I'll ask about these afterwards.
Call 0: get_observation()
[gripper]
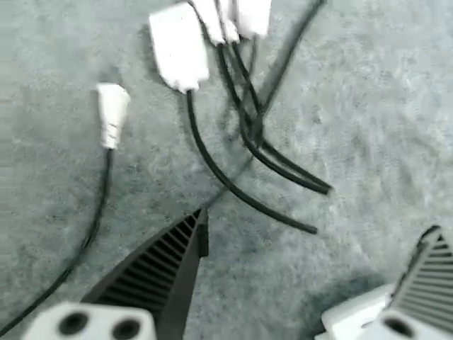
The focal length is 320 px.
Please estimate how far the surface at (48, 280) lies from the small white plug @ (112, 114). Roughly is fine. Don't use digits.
Ten centimetres.

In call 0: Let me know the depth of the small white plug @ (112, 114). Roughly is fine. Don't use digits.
Twenty centimetres.

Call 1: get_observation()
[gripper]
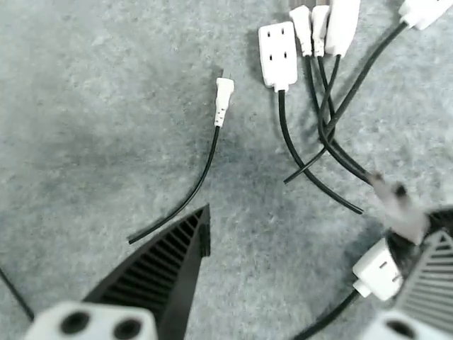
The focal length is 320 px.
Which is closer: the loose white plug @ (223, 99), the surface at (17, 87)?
The loose white plug @ (223, 99).

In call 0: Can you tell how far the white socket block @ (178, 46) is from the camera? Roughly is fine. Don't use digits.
Twenty centimetres.

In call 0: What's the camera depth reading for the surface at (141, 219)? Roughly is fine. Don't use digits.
Nineteen centimetres.

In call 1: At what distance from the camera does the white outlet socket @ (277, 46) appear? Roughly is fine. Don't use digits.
Twenty-six centimetres.

